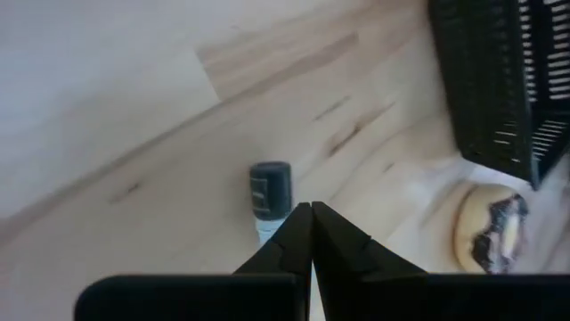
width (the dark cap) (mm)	18
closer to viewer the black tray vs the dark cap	dark cap
